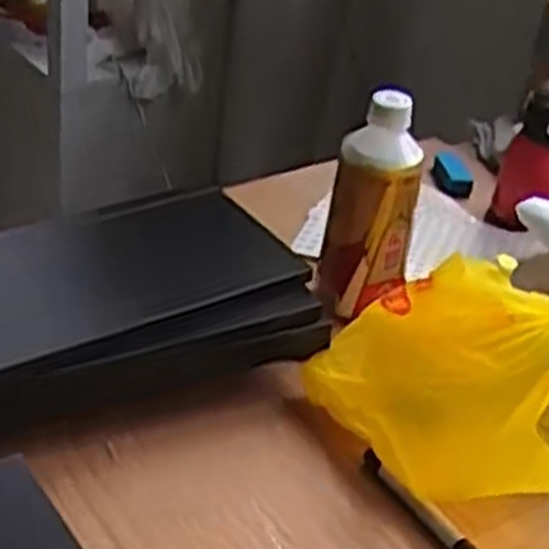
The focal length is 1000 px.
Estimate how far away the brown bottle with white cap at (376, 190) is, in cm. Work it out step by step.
Edges: (390, 86), (348, 321)
True size ~ 18.8 cm
Apparent size = sqrt((390 - 348)**2 + (321 - 86)**2) = 239 px
Depth = focal length * true size / apparent size = 1000 * 18.8 / 239 = 78.7 cm
